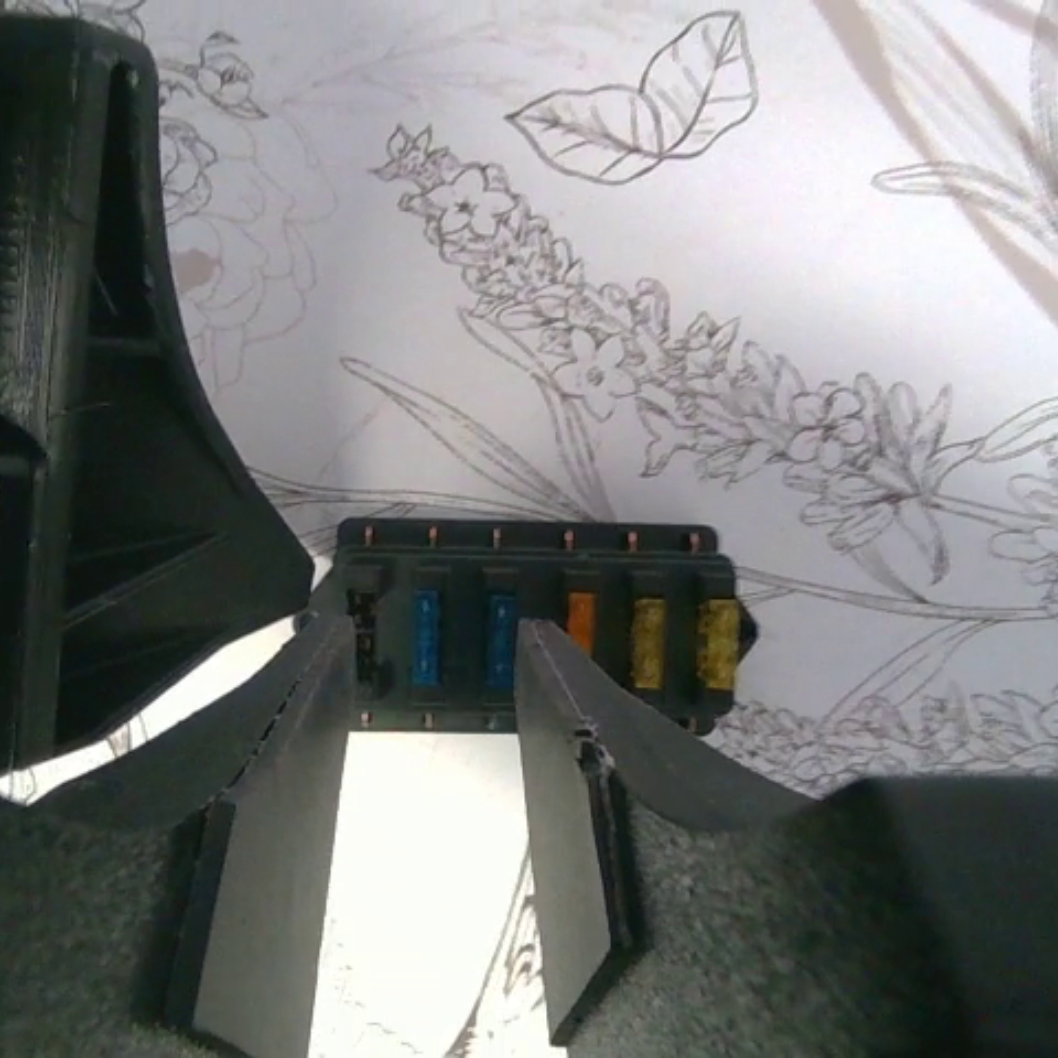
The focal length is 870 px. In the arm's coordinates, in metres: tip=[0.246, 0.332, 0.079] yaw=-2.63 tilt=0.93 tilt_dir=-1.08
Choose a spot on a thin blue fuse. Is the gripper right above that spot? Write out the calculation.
Thin blue fuse: at (428, 600)
Spot straight below the gripper: (419, 626)
Error right in the picture ≈ 0.002 m
Error up in the picture ≈ 0.006 m
Picture right, in the arm's axes = (cos(yaw), sin(yaw)) = (cos(-2.63), sin(-2.63)) = (-0.872, -0.490)
Picture up, in the arm's axes = (-sin(yaw), cos(yaw)) = (0.490, -0.872)
Move = error right · picture right + error up · picture up = 0.002 · (-0.872, -0.490) + 0.006 · (0.490, -0.872) = (0.001, -0.006) m
Goal = tip + move = (0.246, 0.332) + (0.001, -0.006) = (0.247, 0.326) m
Length of the move = √(0.001² + (-0.006)²) = 0.006 m
Lined up (within 0.02 m)? 0.006 < 0.02, so yes
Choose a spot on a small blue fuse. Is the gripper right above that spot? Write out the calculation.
Small blue fuse: at (501, 629)
Spot straight below the gripper: (419, 626)
Error right in the picture ≈ 0.018 m
Error up in the picture ≈ -0.001 m
Picture right, in the arm's axes = (cos(yaw), sin(yaw)) = (cos(-2.63), sin(-2.63)) = (-0.872, -0.490)
Picture up, in the arm's axes = (-sin(yaw), cos(yaw)) = (0.490, -0.872)
Move = error right · picture right + error up · picture up = 0.018 · (-0.872, -0.490) + (-0.001) · (0.490, -0.872) = (-0.016, -0.008) m
Goal = tip + move = (0.246, 0.332) + (-0.016, -0.008) = (0.230, 0.324) m
Length of the move = √((-0.016)² + (-0.008)²) = 0.018 m
Lined up (within 0.02 m)? 0.018 < 0.02, so yes
